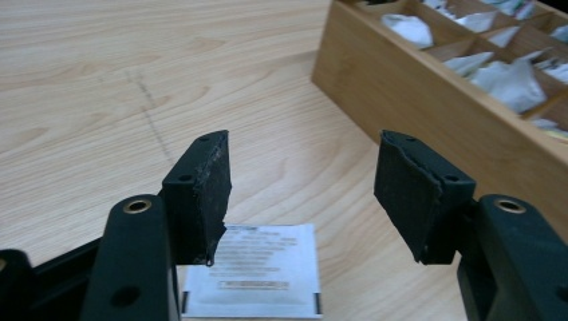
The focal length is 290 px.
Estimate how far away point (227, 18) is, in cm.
32.4
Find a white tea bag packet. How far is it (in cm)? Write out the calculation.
Location: (251, 277)
Edge pixels: (186, 271), (316, 271)
Size in the image = 316 - 186 = 130 px
Actual size ≈ 6.9 cm
Distance from the camera = focal length × actual size / size in the image = 290 × 6.9 / 130 = 15.4 cm
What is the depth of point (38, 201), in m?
0.16
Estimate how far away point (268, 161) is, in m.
0.20
